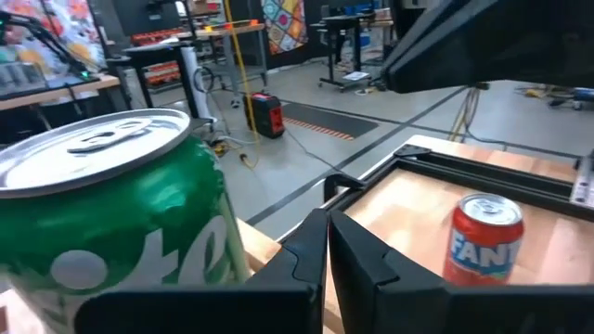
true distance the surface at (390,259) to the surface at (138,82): 3.7 m
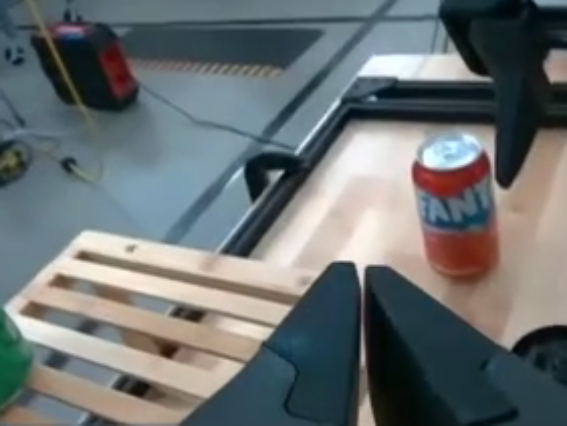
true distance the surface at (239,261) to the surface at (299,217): 0.3 m
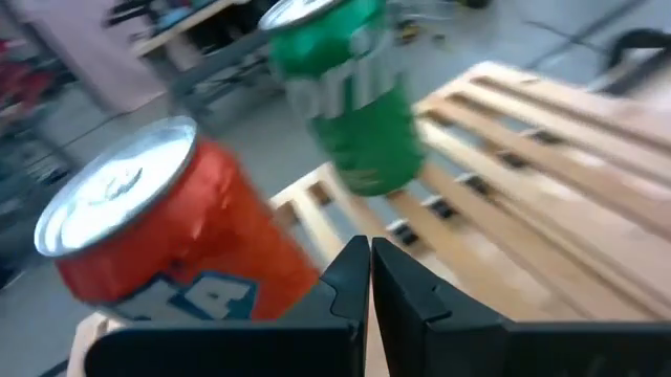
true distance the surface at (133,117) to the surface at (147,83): 0.5 m
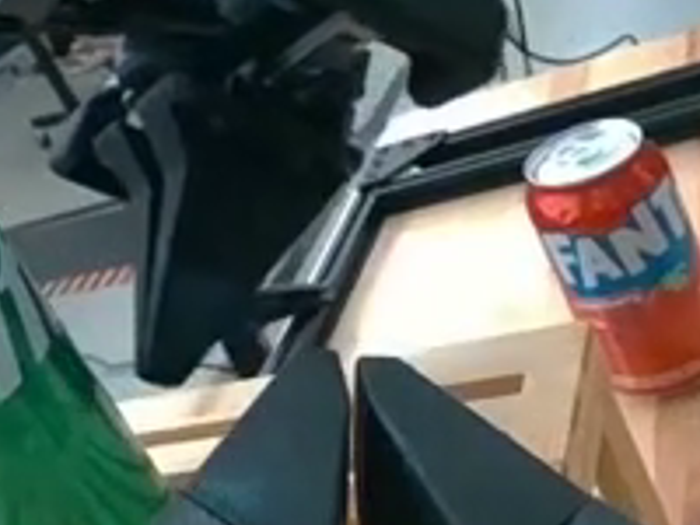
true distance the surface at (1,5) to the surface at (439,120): 0.6 m
